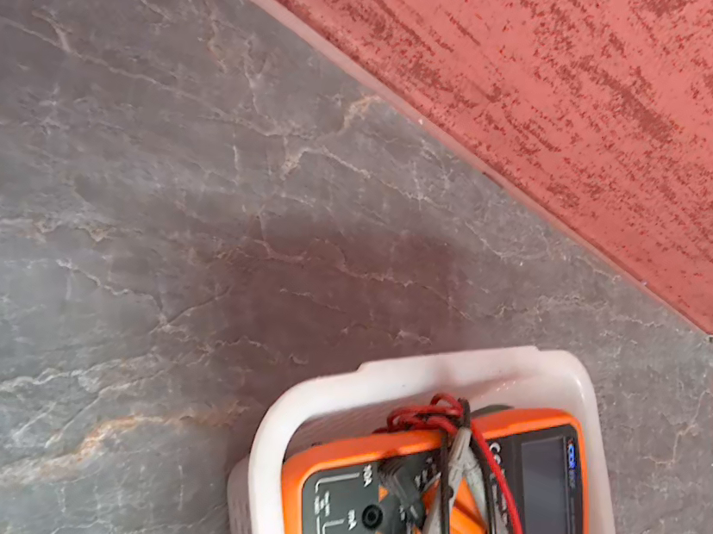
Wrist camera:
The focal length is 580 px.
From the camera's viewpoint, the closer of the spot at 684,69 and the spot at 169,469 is the spot at 169,469.
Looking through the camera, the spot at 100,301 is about 30.0 centimetres away.
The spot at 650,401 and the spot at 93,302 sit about 61.5 centimetres from each other.
